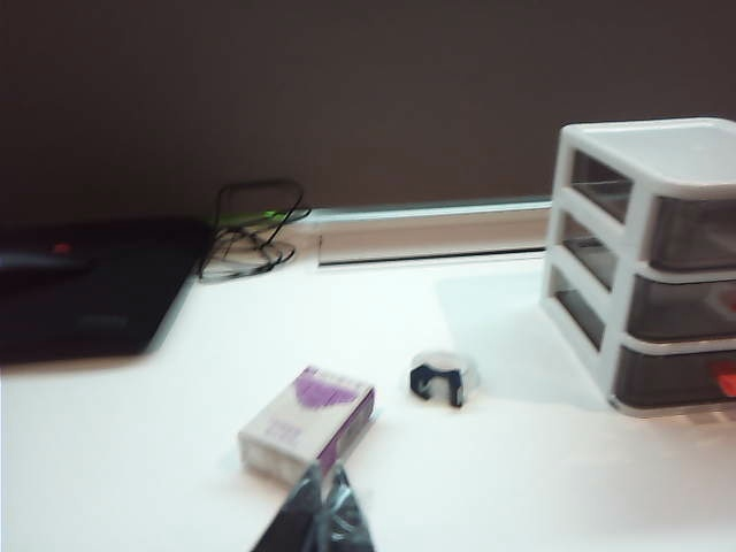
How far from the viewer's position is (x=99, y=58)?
581 millimetres

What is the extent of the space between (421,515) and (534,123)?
50.1 cm

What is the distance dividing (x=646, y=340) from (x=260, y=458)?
24.1 centimetres

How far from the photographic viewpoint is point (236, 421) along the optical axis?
359 mm

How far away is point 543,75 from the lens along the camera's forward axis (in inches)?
23.93

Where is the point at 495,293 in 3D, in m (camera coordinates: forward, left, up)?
(0.500, -0.112, -0.016)

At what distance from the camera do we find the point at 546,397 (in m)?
0.36

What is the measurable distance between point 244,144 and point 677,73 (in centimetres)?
51.8

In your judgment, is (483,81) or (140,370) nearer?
(140,370)

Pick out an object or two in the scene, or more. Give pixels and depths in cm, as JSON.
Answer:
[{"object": "black mat", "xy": [81, 289], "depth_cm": 49.8}, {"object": "drawer", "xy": [598, 230], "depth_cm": 35.4}]

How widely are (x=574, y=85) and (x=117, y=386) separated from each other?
569mm

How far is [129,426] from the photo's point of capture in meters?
0.36

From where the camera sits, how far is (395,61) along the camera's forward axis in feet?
1.95

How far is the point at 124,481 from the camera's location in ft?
1.04

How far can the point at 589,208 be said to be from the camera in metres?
0.37

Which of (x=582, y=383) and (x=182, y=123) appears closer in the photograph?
(x=582, y=383)

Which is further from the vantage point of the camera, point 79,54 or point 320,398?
point 79,54

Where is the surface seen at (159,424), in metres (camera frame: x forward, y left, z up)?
(0.361, 0.150, -0.101)
